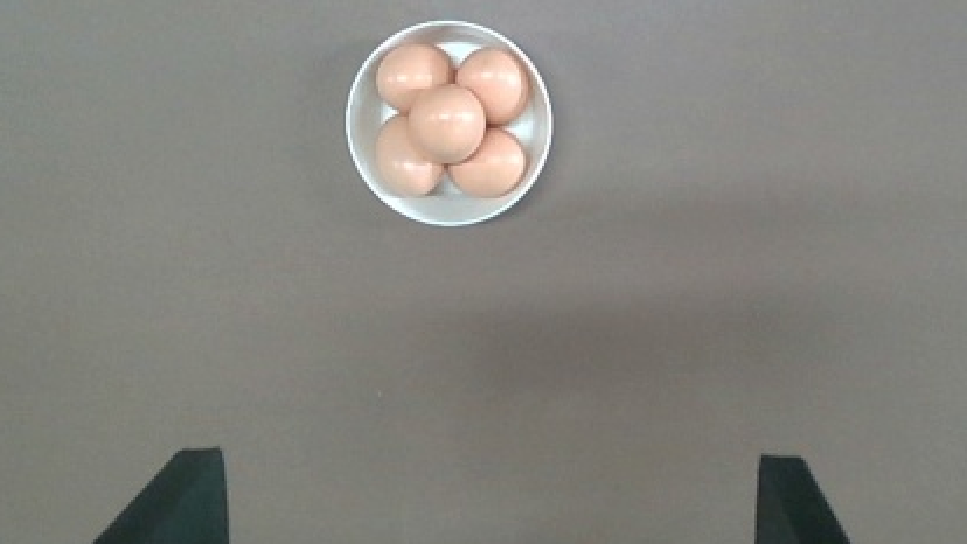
As far as I can tell, the round white bowl at pixel 449,36 is 544 mm from the camera.
I need to move sideways to line up with the round white bowl at pixel 449,36, and the move is 53 mm left.
